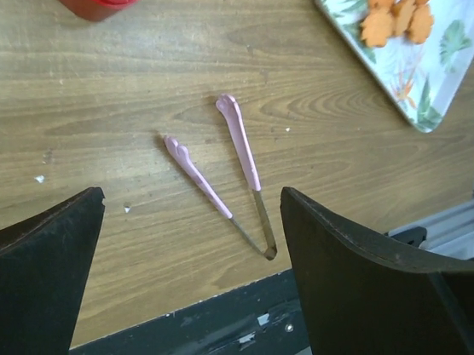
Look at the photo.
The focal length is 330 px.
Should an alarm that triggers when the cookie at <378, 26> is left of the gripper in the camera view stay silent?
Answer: Yes
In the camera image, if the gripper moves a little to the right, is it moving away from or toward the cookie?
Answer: Toward
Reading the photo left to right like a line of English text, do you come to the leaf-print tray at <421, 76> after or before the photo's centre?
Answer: After
